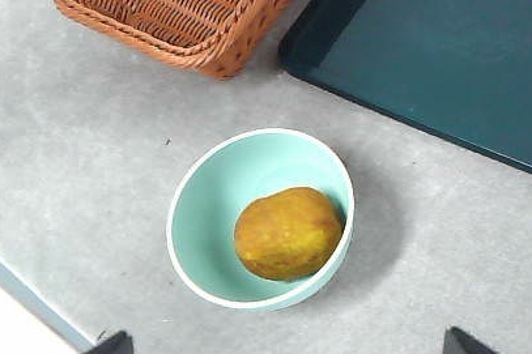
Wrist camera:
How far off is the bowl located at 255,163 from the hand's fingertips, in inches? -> 11.6
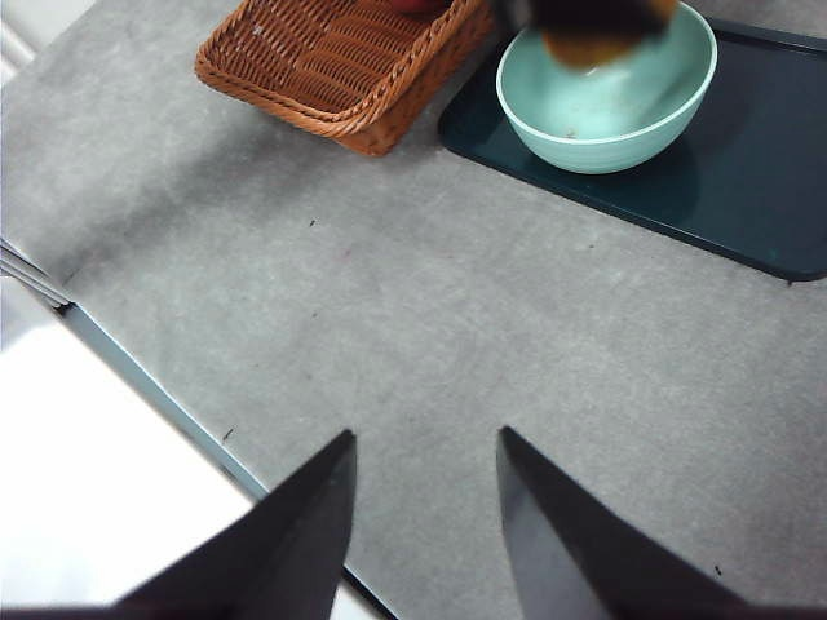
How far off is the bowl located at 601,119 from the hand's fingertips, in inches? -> 12.7
